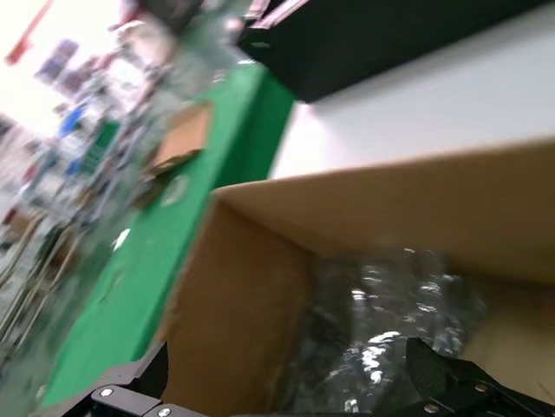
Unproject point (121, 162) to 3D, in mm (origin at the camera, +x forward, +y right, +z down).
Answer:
(6219, -2813, -807)

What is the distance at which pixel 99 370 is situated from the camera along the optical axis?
0.776 m

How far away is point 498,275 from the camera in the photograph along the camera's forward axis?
24.3 cm

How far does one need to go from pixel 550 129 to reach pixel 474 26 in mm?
169

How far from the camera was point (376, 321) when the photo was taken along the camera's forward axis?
10.79 inches

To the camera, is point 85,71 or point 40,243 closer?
point 40,243

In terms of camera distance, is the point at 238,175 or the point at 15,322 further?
the point at 15,322

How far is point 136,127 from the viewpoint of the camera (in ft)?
21.511

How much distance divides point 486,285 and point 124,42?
821.5 centimetres

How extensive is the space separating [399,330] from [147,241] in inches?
32.60

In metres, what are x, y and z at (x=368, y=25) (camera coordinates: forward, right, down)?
(0.414, 0.115, -0.222)

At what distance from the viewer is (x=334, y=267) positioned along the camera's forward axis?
337 mm

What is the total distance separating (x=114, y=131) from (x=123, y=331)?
20.317ft

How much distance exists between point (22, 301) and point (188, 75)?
4470 mm

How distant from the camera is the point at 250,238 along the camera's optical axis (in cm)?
31.7

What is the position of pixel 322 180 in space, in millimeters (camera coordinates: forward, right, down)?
(200, 27, -16)

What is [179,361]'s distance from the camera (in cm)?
27.3

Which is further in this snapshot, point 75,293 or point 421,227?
point 75,293

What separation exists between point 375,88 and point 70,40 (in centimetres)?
826.2

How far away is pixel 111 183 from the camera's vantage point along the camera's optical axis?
620.1 centimetres

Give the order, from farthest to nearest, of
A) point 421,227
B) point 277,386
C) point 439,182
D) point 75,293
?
point 75,293
point 277,386
point 421,227
point 439,182

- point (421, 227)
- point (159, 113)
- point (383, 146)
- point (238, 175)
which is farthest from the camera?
point (159, 113)

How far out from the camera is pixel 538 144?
11.8 cm
